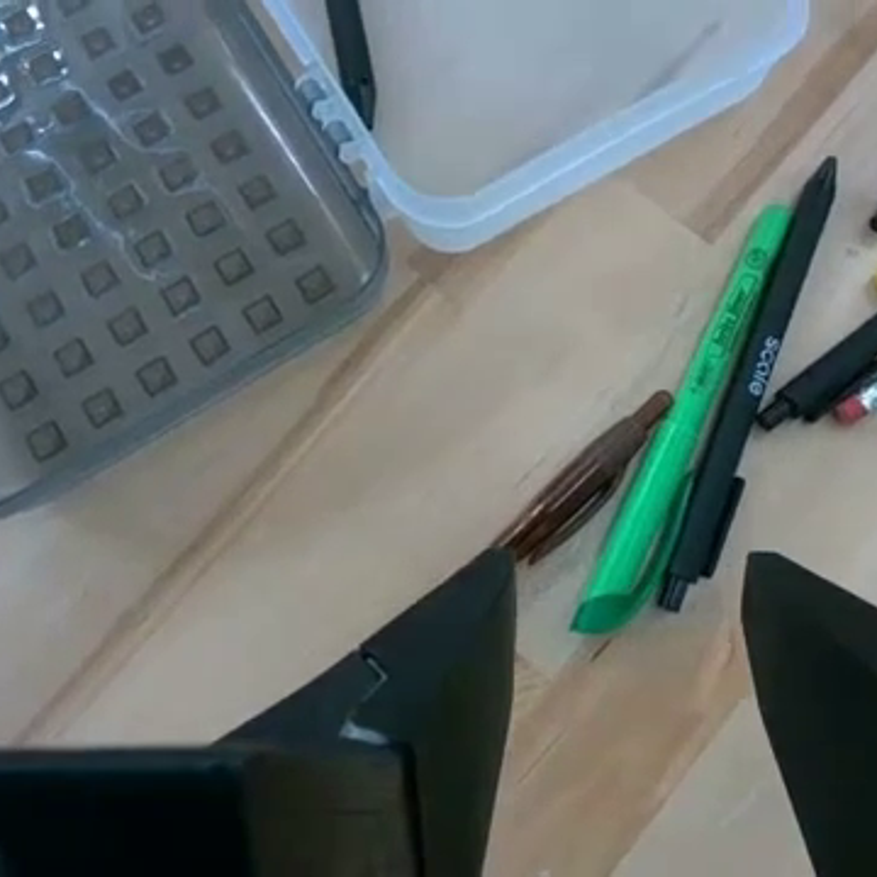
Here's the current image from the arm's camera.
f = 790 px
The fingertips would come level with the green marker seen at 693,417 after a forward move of 119 millimetres.
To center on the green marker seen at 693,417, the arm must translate right.
